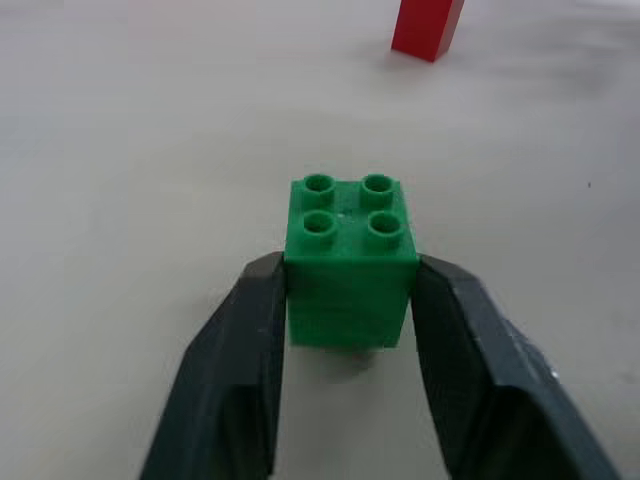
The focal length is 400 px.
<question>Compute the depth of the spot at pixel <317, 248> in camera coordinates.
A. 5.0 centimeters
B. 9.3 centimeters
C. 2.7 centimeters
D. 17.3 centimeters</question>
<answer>B.</answer>
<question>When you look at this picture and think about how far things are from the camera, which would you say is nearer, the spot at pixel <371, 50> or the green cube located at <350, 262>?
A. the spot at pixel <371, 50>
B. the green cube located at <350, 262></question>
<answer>B.</answer>
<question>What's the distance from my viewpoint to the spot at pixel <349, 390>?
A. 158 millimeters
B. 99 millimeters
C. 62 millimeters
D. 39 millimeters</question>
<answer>B.</answer>
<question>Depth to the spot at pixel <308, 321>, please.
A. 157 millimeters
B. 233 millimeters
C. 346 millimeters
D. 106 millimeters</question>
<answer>D.</answer>
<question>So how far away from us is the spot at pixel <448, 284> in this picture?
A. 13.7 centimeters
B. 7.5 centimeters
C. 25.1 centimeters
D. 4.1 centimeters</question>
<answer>B.</answer>
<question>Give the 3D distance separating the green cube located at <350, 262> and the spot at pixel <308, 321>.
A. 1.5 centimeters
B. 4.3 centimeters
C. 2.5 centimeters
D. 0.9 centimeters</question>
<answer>C.</answer>
